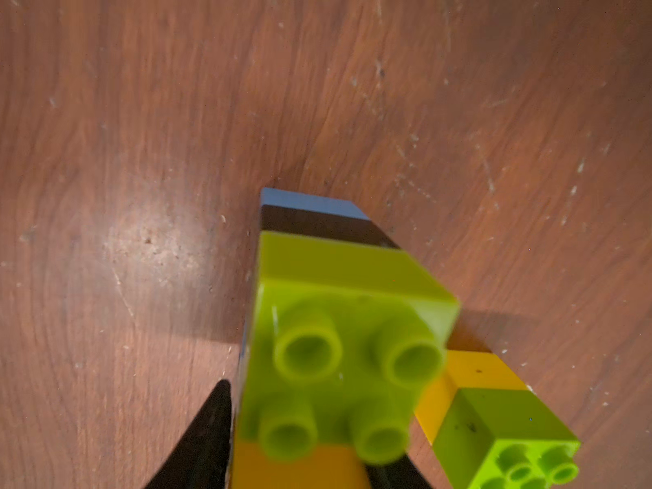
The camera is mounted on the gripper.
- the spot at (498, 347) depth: 13.5 cm
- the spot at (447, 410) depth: 11.3 cm
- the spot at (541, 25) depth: 8.9 cm
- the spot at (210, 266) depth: 9.4 cm
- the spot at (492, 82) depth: 9.2 cm
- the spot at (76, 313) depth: 9.0 cm
